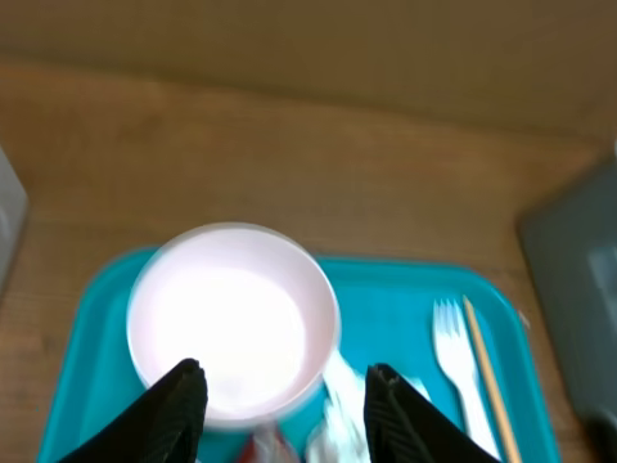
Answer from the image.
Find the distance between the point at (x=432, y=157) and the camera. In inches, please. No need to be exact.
Along the camera's viewing axis, the point at (x=432, y=157) is 16 inches out.
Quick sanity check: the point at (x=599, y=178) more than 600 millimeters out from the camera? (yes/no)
no
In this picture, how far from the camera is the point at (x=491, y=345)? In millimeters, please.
From the viewpoint of this photo, the point at (x=491, y=345) is 306 millimeters away.
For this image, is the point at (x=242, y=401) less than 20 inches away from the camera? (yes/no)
yes
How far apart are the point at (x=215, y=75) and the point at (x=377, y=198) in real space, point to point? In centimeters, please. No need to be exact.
Taking depth into account, the point at (x=215, y=75) and the point at (x=377, y=198) are 19 centimeters apart.
